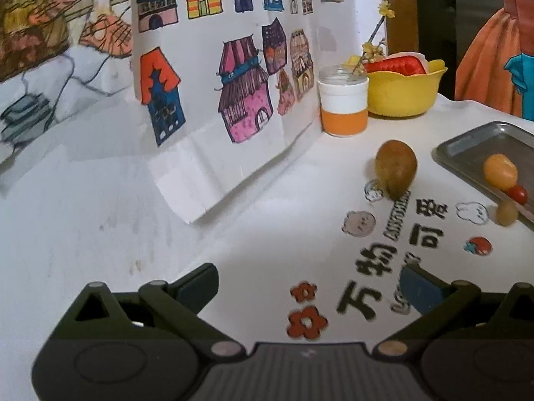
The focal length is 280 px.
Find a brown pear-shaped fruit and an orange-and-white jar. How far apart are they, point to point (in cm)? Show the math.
Brown pear-shaped fruit: pixel (396, 167), depth: about 30.2 cm
Orange-and-white jar: pixel (344, 108), depth: about 43.3 cm
Gap in the image plane: about 11.6 cm
Depth gap = 43.3 - 30.2 = 13.1 cm
Total distance = sqrt(gap in the image plane^2 + depth gap^2) = sqrt(11.6^2 + 13.1^2) = 17.5 cm
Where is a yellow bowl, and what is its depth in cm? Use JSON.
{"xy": [403, 92], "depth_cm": 45.3}
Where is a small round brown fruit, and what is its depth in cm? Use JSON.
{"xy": [507, 213], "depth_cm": 25.0}
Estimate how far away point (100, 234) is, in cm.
17.6
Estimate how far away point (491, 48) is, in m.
0.635
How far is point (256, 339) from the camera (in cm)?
19.4
